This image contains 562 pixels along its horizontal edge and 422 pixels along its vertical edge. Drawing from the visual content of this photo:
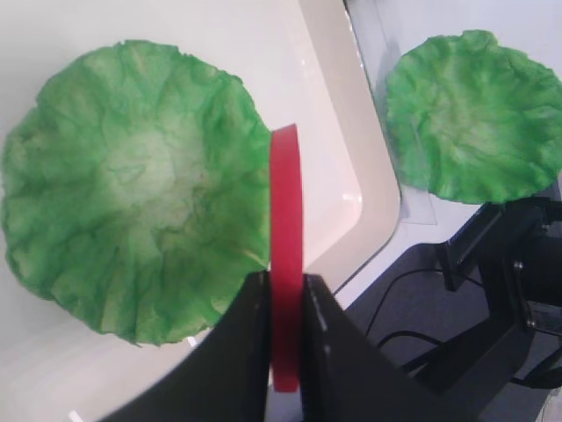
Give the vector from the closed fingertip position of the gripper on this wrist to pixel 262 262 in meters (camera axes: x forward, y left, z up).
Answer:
(0.087, 0.011, -0.006)

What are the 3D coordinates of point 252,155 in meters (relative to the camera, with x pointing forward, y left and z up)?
(0.204, 0.014, 0.017)

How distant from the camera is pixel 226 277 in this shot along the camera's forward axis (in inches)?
7.85

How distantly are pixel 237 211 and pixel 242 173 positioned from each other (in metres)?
0.018

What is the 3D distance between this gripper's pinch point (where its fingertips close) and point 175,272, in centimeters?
7.9

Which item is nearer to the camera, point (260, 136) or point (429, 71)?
point (260, 136)

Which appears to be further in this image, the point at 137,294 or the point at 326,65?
the point at 326,65

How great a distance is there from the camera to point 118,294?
6.64 inches

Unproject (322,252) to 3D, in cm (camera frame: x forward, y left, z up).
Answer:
(27.1, -2.6, -3.8)

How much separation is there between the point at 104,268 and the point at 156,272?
21mm

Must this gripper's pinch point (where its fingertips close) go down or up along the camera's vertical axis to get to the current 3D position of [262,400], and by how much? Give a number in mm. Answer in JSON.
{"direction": "down", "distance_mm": 17}

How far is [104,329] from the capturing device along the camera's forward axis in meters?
0.165

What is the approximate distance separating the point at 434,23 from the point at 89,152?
0.290 metres

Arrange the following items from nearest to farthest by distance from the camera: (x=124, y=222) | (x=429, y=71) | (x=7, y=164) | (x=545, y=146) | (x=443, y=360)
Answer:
(x=7, y=164) → (x=124, y=222) → (x=545, y=146) → (x=429, y=71) → (x=443, y=360)

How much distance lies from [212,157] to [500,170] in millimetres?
199

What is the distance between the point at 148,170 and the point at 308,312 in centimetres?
10.6

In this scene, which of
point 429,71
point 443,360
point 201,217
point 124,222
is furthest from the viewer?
point 443,360

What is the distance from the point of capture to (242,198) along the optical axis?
0.203m

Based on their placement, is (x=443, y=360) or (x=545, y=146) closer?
(x=545, y=146)

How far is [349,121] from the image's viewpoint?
270 mm

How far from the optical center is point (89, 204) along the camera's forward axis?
162mm

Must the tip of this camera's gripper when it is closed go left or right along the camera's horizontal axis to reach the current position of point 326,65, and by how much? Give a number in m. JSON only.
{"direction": "right", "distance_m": 0.026}

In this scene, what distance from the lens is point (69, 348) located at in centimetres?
17.8

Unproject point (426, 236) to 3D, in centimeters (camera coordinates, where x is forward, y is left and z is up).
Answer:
(34.7, -11.6, -3.5)

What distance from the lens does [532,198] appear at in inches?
18.50

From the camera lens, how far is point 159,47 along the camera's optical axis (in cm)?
17.3

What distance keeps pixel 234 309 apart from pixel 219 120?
0.116 meters
